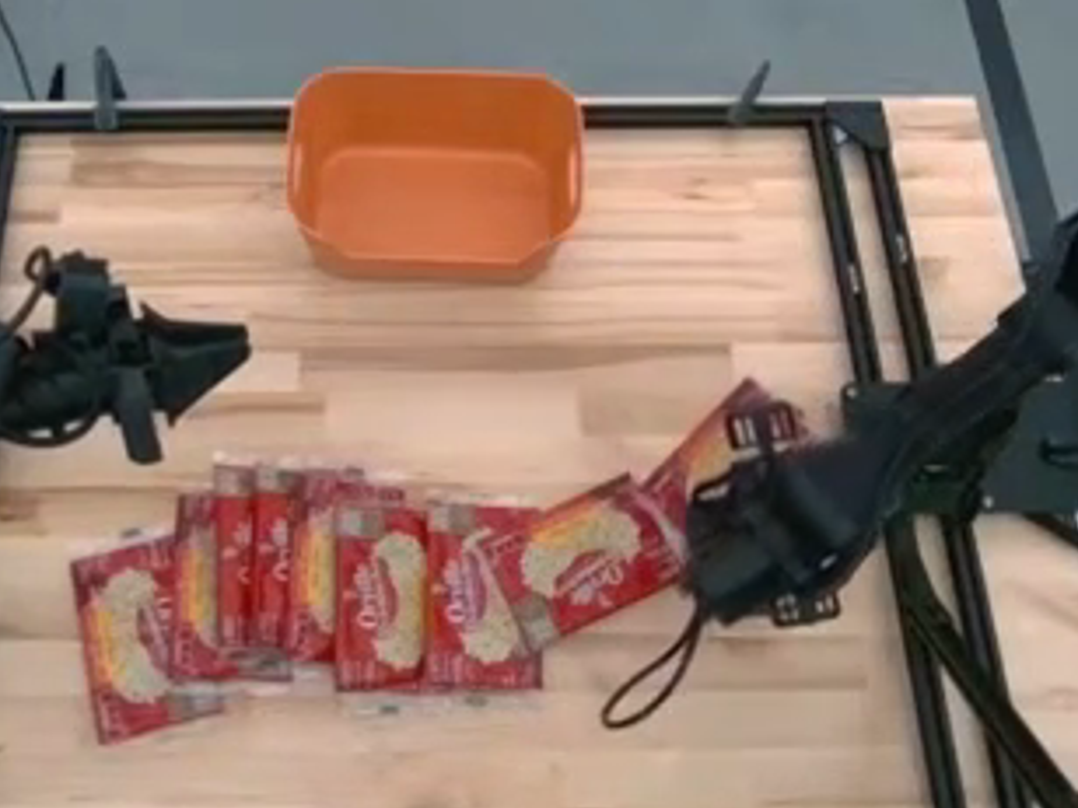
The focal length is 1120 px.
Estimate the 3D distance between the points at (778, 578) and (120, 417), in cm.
48.1
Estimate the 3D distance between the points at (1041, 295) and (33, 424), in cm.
64.2
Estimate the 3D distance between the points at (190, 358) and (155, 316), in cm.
5.9
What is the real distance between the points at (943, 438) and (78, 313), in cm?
55.9
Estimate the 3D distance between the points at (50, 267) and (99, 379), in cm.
8.8
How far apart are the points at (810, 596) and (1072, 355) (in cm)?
33.3
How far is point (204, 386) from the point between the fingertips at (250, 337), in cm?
5.1
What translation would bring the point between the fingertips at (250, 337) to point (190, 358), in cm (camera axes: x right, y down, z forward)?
-3.4, 1.2, -4.2
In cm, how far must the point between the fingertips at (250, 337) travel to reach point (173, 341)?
5.6
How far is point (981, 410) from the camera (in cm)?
69.0
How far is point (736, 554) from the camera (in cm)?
80.4
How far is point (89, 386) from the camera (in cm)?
74.2
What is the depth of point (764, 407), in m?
0.931
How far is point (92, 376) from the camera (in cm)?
74.2
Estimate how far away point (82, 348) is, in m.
0.732
